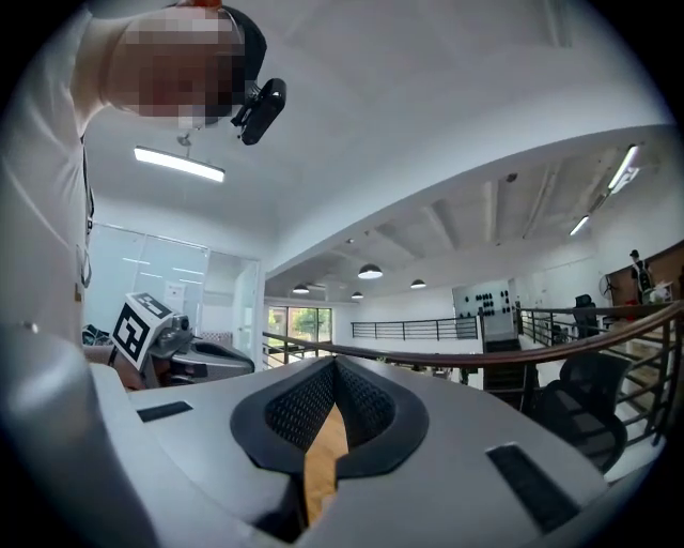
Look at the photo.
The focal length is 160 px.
Q: Depth to point (395, 329), please. Reply in plain English.
A: Maybe 7.06 m.
Q: Depth to point (438, 223), please. Reply in plain English.
A: Maybe 4.04 m.
Q: Depth to point (275, 135), please. Reply in plain English.
A: Maybe 1.90 m.
Q: Depth to point (296, 250), please. Reply in plain English.
A: Maybe 2.35 m.
Q: Depth to point (485, 292), please. Reply in plain English.
A: Maybe 5.77 m.
Q: Depth to point (333, 193), please. Reply in plain English.
A: Maybe 1.94 m.
Q: Point (453, 308) closer than 2 m to the lens?
A: No.
